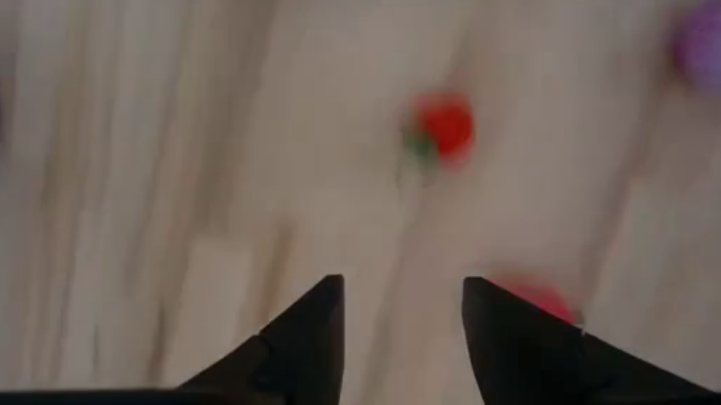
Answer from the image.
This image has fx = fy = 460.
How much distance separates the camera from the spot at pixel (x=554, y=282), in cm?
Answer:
31.1 centimetres from the camera.
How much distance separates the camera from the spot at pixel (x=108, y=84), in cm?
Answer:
27.4 centimetres from the camera.
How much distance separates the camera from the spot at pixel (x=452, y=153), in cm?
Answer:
26.5 centimetres from the camera.
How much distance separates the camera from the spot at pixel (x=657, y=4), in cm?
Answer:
28.2 centimetres from the camera.
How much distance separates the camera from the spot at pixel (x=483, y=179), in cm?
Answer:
29.6 centimetres from the camera.
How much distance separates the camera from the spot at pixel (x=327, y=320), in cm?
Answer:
7.9 centimetres from the camera.
